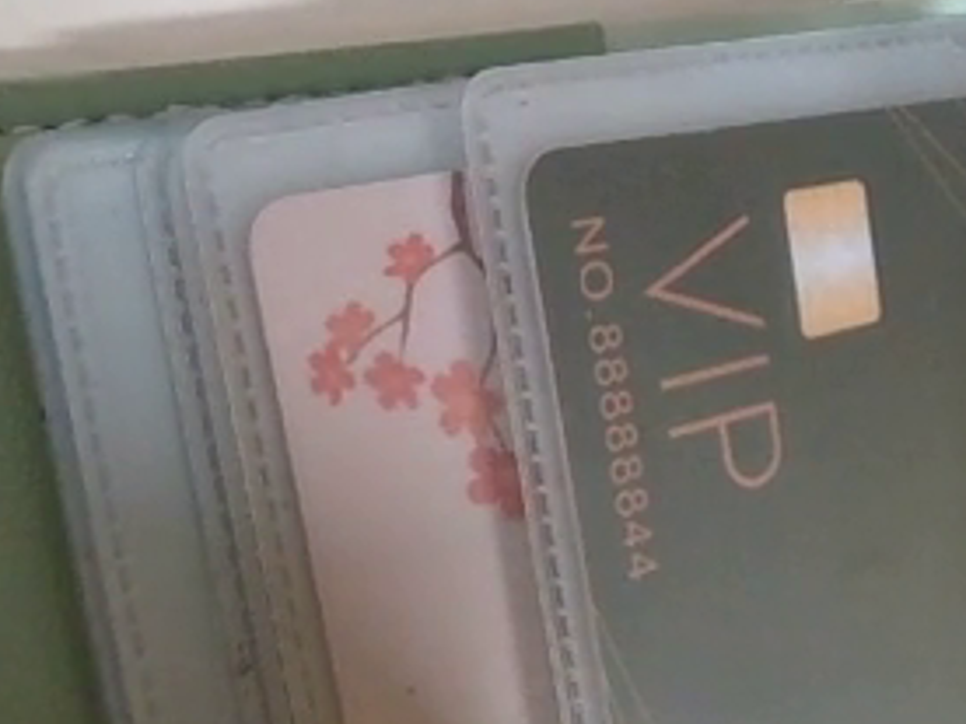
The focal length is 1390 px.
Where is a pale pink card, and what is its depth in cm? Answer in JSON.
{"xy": [365, 274], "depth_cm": 8.8}
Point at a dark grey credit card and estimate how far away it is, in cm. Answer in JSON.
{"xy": [810, 337], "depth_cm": 10.4}
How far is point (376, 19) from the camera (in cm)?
10.0
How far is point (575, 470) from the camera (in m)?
0.095
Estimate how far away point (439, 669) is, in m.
0.091
